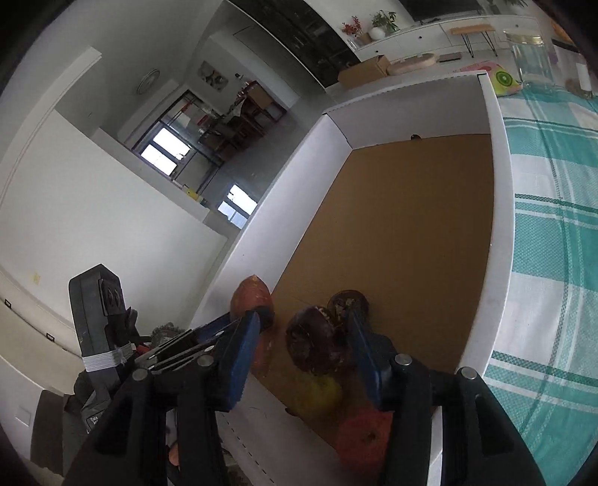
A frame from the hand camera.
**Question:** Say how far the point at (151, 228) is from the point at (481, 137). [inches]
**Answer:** The distance is about 77.3 inches.

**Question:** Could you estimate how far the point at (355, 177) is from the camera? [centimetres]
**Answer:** About 36.4 centimetres.

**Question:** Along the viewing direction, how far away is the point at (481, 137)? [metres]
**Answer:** It's about 0.221 metres away.

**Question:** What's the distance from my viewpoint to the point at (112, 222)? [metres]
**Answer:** Approximately 1.296 metres.

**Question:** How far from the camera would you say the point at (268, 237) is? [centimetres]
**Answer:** Approximately 33.2 centimetres.

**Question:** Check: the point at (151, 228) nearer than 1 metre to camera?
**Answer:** No

